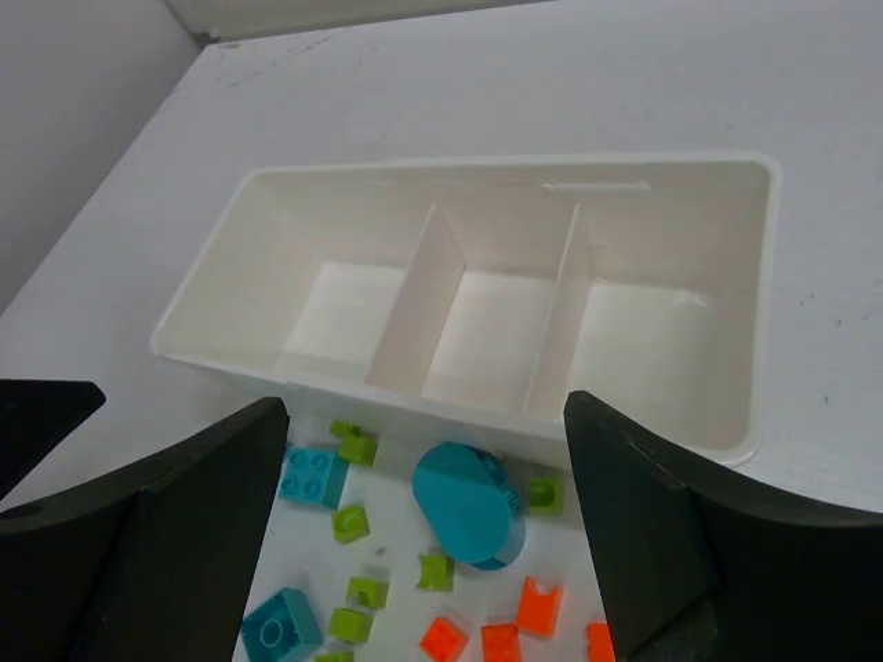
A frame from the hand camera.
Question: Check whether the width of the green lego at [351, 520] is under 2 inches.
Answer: Yes.

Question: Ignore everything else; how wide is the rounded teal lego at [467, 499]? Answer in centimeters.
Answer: About 4.3 centimeters.

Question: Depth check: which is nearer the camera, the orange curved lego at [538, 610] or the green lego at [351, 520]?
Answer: The orange curved lego.

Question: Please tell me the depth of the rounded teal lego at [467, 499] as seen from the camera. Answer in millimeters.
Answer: About 266 millimeters.

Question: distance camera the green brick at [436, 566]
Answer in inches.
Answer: About 10.9 inches.

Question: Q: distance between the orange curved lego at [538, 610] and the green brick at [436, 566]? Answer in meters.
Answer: About 0.056 meters.

